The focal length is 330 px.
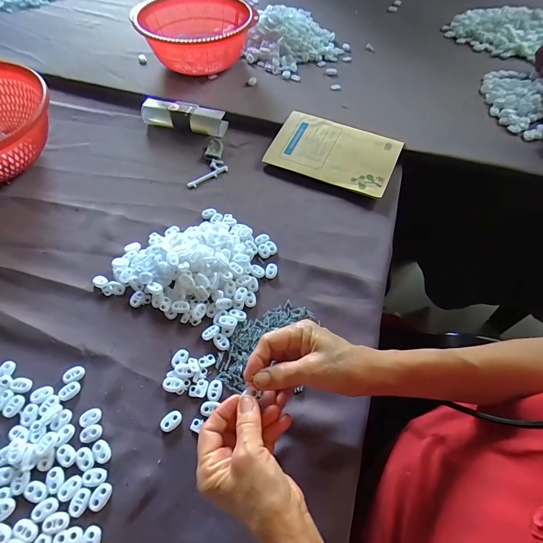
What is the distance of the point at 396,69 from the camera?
29.54 inches

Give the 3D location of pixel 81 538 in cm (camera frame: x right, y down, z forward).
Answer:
(-17.0, 23.9, 30.0)

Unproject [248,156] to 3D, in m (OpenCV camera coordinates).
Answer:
(-0.041, -0.209, 0.608)

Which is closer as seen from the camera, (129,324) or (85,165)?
(129,324)

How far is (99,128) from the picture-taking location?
2.107 ft

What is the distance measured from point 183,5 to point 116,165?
456mm

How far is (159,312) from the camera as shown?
16.69 inches

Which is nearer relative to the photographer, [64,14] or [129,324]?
[129,324]

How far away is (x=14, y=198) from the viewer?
0.539m

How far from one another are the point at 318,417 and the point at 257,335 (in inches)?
4.44

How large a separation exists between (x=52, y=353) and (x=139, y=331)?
10.0 centimetres

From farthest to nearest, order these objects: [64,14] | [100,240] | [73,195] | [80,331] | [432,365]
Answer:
[64,14]
[73,195]
[100,240]
[80,331]
[432,365]

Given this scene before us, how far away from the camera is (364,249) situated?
19.12 inches

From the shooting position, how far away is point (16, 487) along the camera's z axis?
0.321 m

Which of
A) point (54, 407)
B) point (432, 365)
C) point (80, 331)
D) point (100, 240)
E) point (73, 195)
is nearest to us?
point (432, 365)

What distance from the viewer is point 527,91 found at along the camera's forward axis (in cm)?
67.2

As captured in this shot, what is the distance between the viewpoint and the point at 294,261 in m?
0.473

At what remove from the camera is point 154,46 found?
0.687 metres

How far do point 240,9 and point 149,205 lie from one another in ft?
1.689

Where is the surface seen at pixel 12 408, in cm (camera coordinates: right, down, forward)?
(-27.8, 14.8, 36.0)

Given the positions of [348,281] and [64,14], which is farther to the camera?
[64,14]

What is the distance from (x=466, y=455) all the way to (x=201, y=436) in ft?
0.780

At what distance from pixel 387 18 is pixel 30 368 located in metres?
1.217
